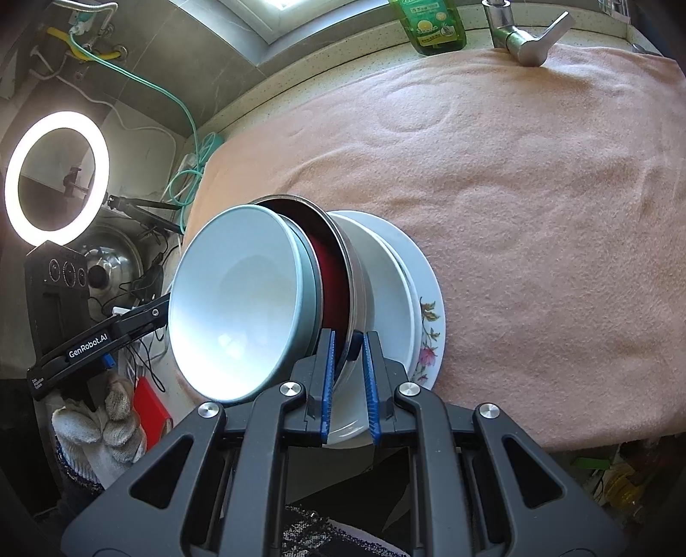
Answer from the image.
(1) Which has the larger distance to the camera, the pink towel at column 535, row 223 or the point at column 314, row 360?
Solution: The pink towel at column 535, row 223
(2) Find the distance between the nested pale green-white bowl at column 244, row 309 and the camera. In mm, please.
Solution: 150 mm
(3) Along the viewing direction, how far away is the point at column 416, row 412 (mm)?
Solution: 68 mm
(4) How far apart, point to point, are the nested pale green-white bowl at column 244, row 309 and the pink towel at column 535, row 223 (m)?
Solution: 0.217 m
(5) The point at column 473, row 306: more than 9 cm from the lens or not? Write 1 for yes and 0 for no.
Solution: 1
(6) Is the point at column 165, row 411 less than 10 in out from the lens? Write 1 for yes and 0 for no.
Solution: 0
